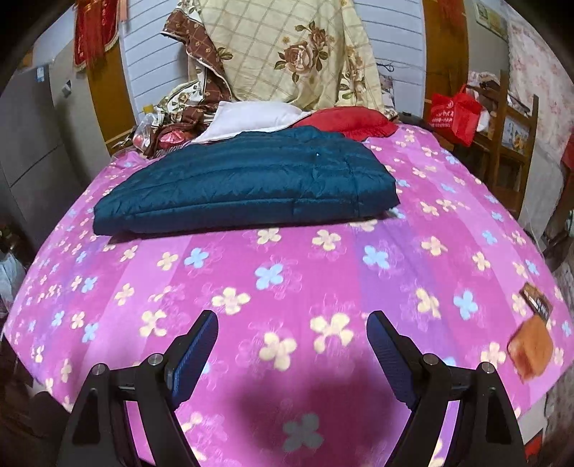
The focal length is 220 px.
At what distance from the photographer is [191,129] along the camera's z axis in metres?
0.83

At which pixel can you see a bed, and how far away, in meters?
(287, 272), 0.274 meters

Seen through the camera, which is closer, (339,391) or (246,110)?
(339,391)

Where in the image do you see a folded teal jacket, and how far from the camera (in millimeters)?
[248, 187], 297 millimeters

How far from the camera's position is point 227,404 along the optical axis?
0.17 m

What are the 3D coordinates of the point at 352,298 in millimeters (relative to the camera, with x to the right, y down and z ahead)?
(72, 50, 240)

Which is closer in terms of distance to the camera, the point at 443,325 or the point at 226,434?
the point at 226,434

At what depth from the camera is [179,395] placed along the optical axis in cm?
6.1

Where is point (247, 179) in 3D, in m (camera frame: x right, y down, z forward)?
(-0.060, -0.106, 0.299)

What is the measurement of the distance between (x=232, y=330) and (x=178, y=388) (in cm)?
16.8

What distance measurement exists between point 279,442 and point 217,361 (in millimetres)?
102

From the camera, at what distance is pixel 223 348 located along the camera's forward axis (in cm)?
20.9

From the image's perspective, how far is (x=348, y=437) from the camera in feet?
0.45

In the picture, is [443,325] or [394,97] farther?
[394,97]

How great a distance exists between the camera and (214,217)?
31.8 centimetres

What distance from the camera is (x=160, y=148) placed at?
826mm

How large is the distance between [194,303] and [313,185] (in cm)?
22.2

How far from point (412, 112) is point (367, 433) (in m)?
1.49

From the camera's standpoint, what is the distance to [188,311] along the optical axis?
24.3cm
